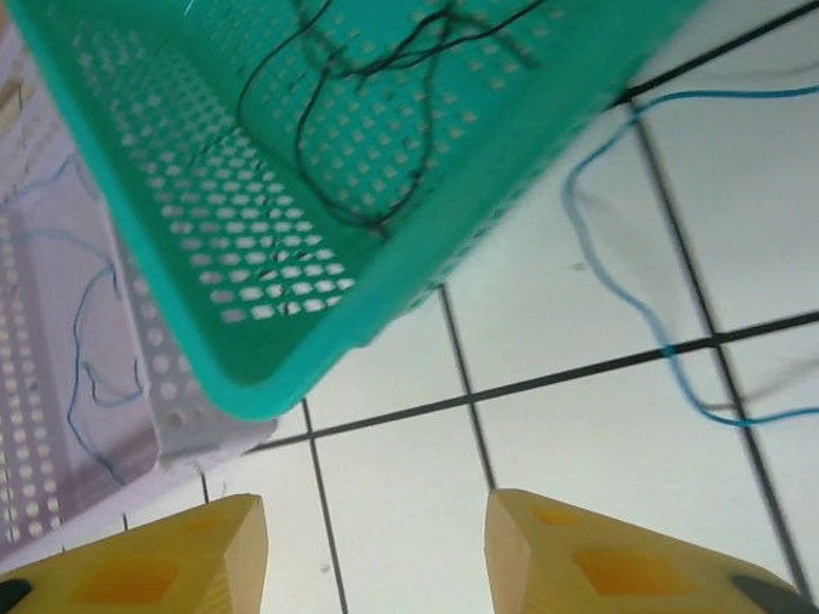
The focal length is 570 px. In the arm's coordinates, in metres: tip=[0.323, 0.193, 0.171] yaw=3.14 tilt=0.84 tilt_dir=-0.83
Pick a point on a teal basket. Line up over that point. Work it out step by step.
Teal basket: pixel (303, 134)
Spot straight below the gripper: (623, 435)
Offset right in the picture ≈ -0.154 m
Offset up in the picture ≈ 0.162 m
Picture right, in the arm's axes = (cos(yaw), sin(yaw)) = (cos(3.14), sin(3.14)) = (-1.000, 0.002)
Picture up, in the arm's axes = (-sin(yaw), cos(yaw)) = (-0.002, -1.000)
Move = offset right · picture right + offset up · picture up = -0.154 · (-1.000, 0.002) + 0.162 · (-0.002, -1.000) = (0.154, -0.162) m
Target = tip + move = (0.323, 0.193) + (0.154, -0.162) = (0.477, 0.031) m
Length of the move = √(0.154² + (-0.162)²) = 0.224 m
Lined up before moving (within 0.02 m)? 0.224 ≥ 0.02, so no
